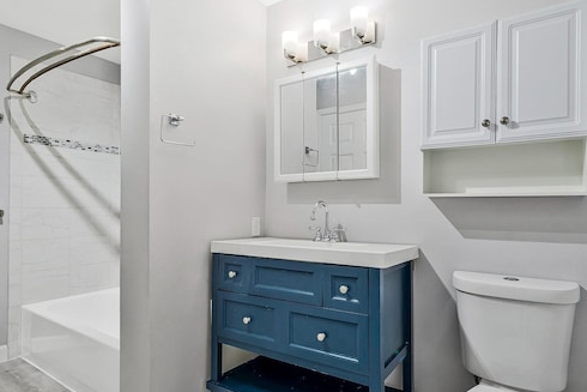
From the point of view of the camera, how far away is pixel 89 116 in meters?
3.18

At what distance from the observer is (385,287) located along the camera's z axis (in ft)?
4.95

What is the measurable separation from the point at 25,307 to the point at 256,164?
2.01 metres

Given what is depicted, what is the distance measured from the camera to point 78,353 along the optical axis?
217 cm

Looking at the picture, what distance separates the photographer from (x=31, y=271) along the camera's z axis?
2.76 m

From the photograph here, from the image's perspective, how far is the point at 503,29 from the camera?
1.51m

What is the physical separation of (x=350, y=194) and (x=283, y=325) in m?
0.81

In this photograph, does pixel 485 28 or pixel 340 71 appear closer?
pixel 485 28

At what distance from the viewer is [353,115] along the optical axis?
199 cm

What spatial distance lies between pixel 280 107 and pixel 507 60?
119cm

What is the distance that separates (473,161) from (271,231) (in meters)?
1.25

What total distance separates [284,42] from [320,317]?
5.19 ft

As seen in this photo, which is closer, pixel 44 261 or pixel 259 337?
pixel 259 337

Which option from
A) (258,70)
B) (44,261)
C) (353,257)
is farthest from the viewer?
(44,261)

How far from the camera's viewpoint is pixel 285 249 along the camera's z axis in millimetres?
1689

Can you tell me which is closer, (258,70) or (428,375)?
(428,375)

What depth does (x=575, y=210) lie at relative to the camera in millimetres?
1494

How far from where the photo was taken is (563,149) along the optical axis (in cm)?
153

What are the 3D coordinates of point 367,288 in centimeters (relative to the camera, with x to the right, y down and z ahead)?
(30, 37, 149)

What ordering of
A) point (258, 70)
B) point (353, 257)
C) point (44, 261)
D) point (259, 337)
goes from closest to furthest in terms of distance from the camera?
1. point (353, 257)
2. point (259, 337)
3. point (258, 70)
4. point (44, 261)

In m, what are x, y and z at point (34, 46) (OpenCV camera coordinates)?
(-2.01, -1.16, 2.85)

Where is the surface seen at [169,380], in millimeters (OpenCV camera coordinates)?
(-600, 892, 1762)

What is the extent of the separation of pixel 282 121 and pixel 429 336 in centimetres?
142
